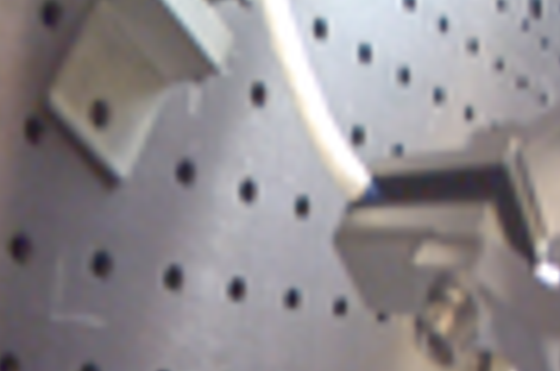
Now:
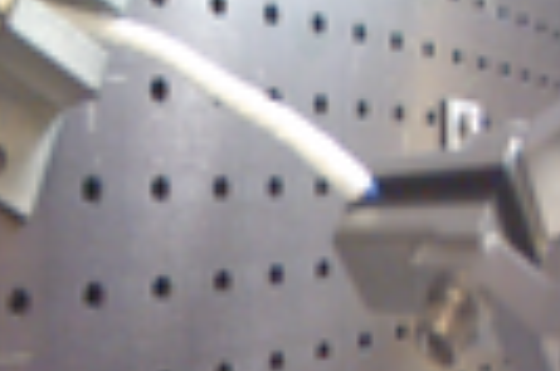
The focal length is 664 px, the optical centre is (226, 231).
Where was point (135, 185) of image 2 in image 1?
[225, 181]
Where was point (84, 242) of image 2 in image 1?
[172, 222]
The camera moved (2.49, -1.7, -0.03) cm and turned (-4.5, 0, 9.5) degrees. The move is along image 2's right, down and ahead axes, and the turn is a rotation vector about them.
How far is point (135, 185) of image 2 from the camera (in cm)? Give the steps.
In image 1: (225, 181)
Lens distortion: too large to triangulate
Estimated depth ≈ 20.6 cm
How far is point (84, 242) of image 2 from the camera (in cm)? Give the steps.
In image 1: (172, 222)
Lens distortion: small
With the camera's turn undone = (172, 222) rotated by (4.5, 0, -9.5) degrees = (167, 179)
Parallax in x = 167 - 84 = 83 px
Pixels from centre = 167 - 226 = -59 px
Depth = (focal length × move right - pixels from centre × move ahead) / parallax = (664 × 2.49 - (-59) × (-0.03)) / 83 = (1653.36 - 1.77) / 83 = 1651.59 / 83 = 19.9 cm
